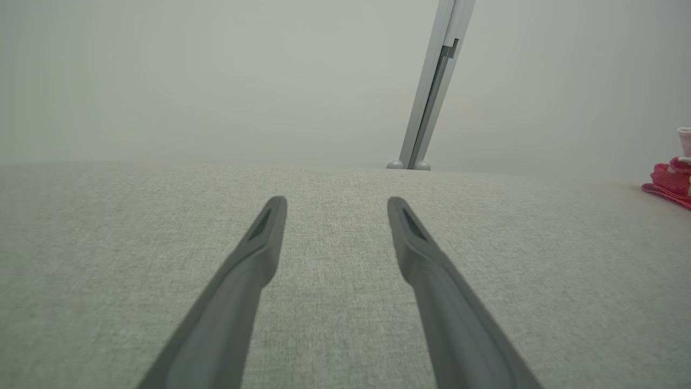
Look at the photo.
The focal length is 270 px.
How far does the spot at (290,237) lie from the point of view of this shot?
around 0.181 m
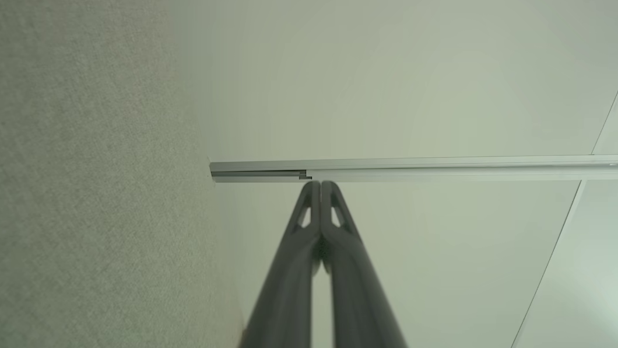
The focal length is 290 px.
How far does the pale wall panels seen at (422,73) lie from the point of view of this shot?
around 0.623 m
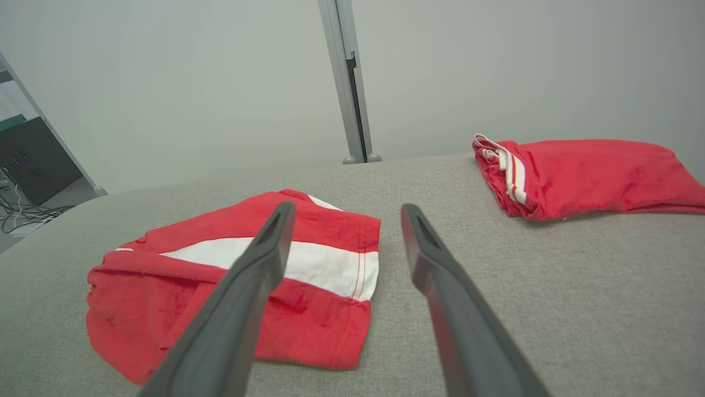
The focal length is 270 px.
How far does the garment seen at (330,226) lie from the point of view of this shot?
around 0.243 m
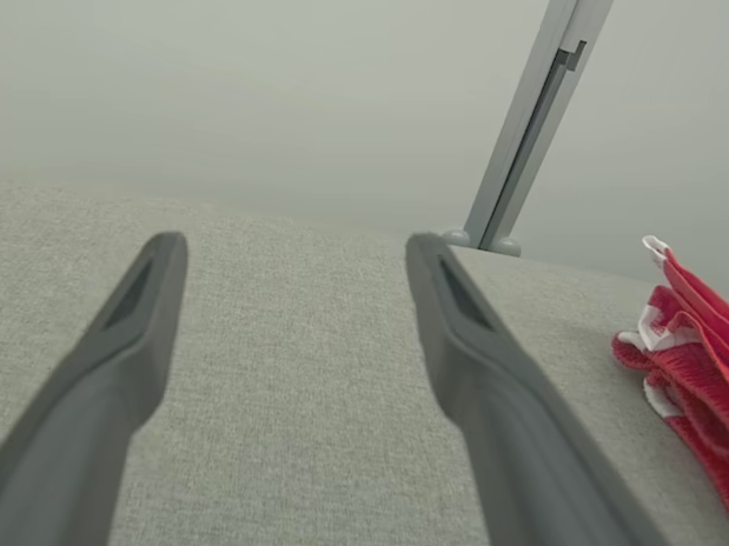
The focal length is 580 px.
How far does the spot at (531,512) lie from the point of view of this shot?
around 0.066 m
